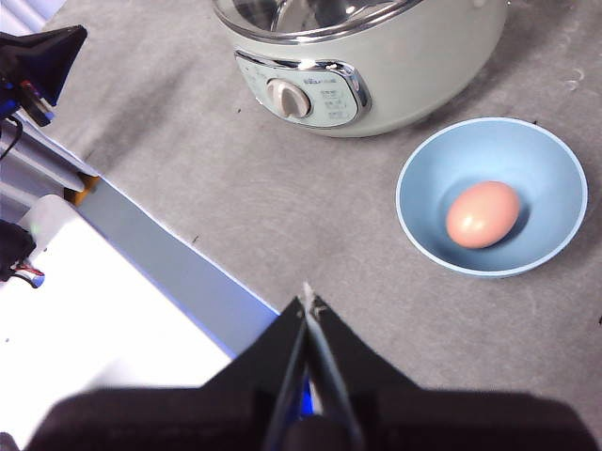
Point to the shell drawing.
Not in this picture.
